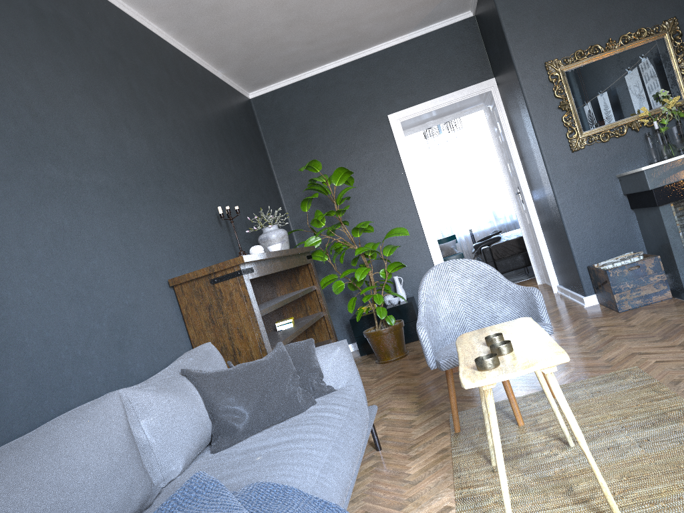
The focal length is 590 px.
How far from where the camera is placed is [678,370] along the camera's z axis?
2.83m

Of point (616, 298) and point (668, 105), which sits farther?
point (668, 105)

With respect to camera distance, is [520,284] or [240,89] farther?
[520,284]

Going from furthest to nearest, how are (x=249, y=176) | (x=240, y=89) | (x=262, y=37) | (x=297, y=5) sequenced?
1. (x=240, y=89)
2. (x=249, y=176)
3. (x=262, y=37)
4. (x=297, y=5)

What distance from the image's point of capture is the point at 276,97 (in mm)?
6397

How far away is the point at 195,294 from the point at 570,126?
3.36 m

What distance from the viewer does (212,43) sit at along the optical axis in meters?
4.86

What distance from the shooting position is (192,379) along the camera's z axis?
2389 millimetres

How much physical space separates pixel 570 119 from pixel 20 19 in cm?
396

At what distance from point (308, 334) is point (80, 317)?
9.04 feet

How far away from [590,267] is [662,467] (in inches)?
120

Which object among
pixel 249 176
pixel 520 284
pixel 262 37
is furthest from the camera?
pixel 520 284

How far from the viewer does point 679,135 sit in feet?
14.9

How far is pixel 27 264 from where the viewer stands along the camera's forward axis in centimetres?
224

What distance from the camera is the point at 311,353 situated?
9.26 feet

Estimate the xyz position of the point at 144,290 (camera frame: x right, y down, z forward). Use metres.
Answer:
(-1.01, 0.12, 3.02)

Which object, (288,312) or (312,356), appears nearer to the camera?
(312,356)

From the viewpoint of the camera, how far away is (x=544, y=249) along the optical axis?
6.02 m

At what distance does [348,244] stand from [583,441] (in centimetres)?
377

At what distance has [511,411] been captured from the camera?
297 centimetres

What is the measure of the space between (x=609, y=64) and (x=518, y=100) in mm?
764

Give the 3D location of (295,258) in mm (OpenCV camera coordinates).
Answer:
(-352, -59, 4486)

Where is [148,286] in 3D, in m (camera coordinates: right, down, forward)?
(-1.00, 0.11, 3.07)
